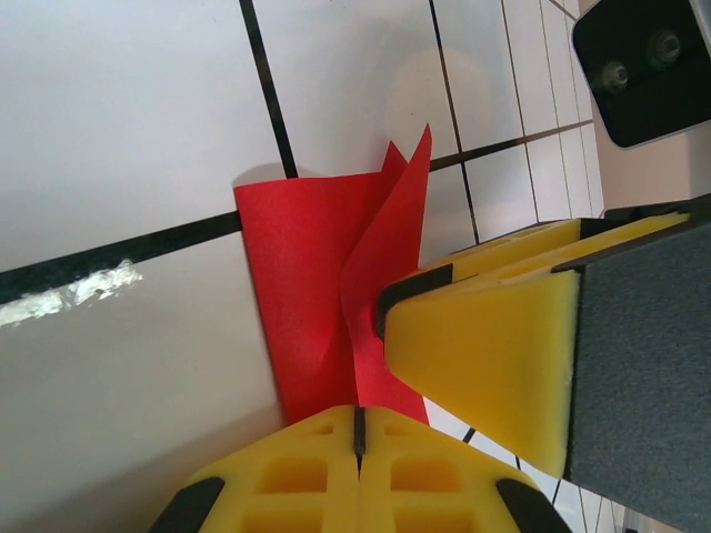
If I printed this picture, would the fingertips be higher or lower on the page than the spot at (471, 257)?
In the picture, the fingertips appear lower than the spot at (471, 257).
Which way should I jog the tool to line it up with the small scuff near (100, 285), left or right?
The small scuff near (100, 285)? left.
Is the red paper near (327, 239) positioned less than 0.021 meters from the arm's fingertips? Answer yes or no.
No.
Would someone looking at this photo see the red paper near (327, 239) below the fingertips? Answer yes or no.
No.
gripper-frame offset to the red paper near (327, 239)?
Move the gripper 0.008 meters left, 0.032 meters up and 0.028 meters forward.
